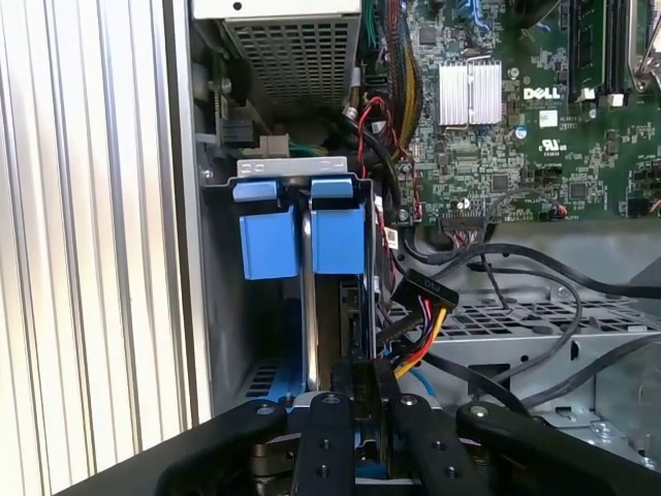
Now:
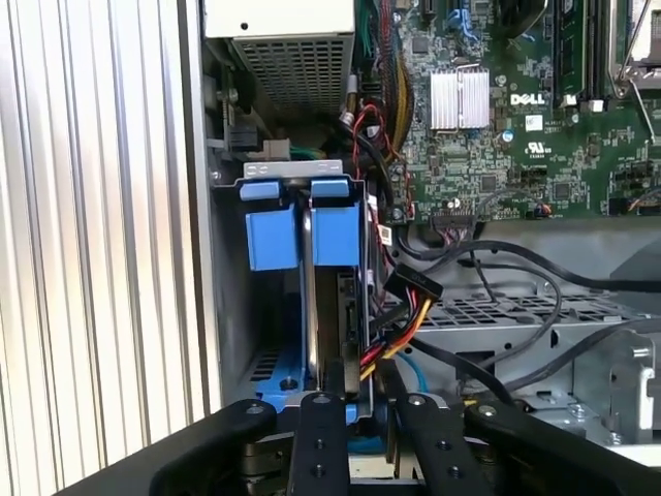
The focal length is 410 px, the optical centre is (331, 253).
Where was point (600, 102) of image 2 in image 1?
[620, 96]
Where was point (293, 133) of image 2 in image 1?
[293, 129]
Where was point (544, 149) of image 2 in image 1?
[559, 146]
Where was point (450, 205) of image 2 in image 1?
[460, 205]
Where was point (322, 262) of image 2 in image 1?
[323, 270]
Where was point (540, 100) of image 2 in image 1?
[555, 94]
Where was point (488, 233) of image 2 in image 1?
[499, 235]
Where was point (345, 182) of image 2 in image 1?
[349, 181]
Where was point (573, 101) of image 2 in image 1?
[592, 95]
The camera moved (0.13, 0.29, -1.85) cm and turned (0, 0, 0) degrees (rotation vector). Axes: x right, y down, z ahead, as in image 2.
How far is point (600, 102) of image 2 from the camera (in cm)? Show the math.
In image 1: (620, 96)
Lens distortion: small
Corrected for the turn = (620, 96) rotated by (0, 0, 0) degrees = (620, 96)
Shift in x = 620 − 600 = 20 px
Pixels from centre = 620 − 331 = 289 px
Depth = (focal length × move right − pixels from centre × move ahead) ÷ shift = (410 × 0.13 − 289 × (-1.85)) ÷ 20 = (53.3 − (-534.65)) ÷ 20 = 587.95 ÷ 20 = 29.4 cm
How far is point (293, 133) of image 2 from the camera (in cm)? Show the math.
In image 1: (293, 129)
Lens distortion: small
Corrected for the turn = (293, 129) rotated by (0, 0, 0) degrees = (293, 129)
Shift in y = 129 − 133 = -4 px, too small to triangulate
Depth ≈ 30.8 cm
